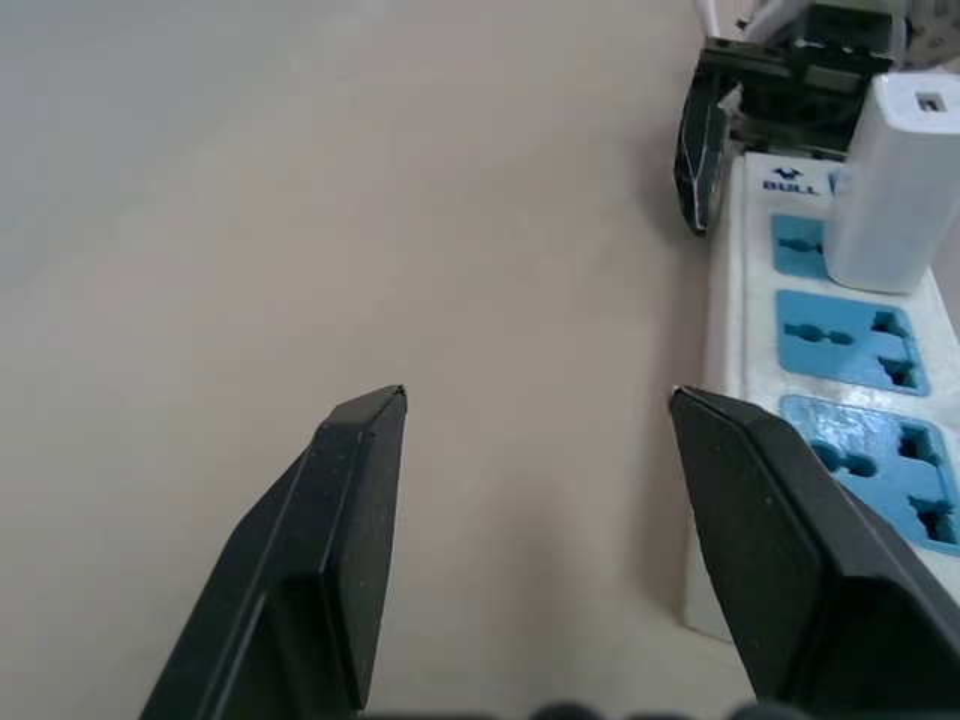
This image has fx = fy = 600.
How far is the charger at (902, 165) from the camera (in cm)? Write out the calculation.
True size ≈ 5.6 cm
Endpoints: (878, 289), (920, 73)
Size in pixels = √((920 − 878)² + (289 − 73)²) = 220 px
Distance from the camera = focal length × true size / size in pixels = 600 × 5.6 / 220 = 15.3 cm
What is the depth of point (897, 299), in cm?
16.6
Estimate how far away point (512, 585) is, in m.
0.136
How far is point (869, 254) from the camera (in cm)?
16.2
